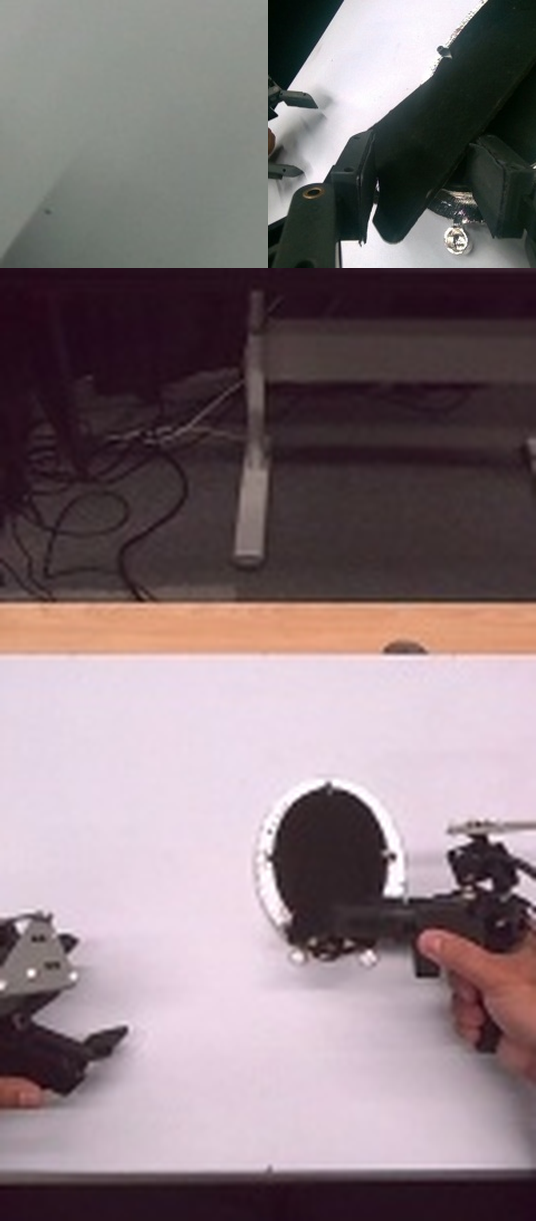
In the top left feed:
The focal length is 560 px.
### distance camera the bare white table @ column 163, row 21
5.0 in.

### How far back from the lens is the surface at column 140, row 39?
5.0 in.

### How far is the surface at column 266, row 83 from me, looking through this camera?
4.6 in.

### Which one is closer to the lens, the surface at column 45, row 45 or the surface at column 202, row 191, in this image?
The surface at column 202, row 191.

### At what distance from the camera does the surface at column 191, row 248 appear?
4.1 in.

